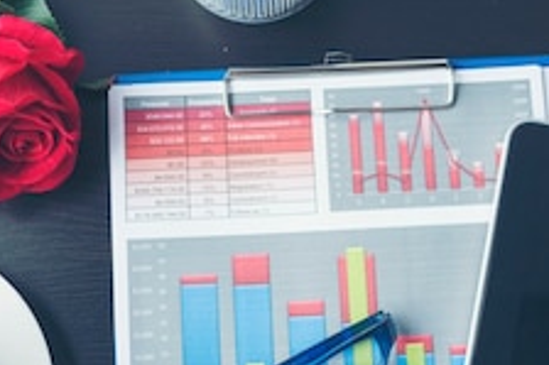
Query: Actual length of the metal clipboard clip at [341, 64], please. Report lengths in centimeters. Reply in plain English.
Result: In real life, the metal clipboard clip at [341, 64] is about 11.5 cm long.
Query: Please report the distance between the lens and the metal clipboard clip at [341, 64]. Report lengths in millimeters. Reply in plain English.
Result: Measured from the camera, the metal clipboard clip at [341, 64] is 840 mm away.
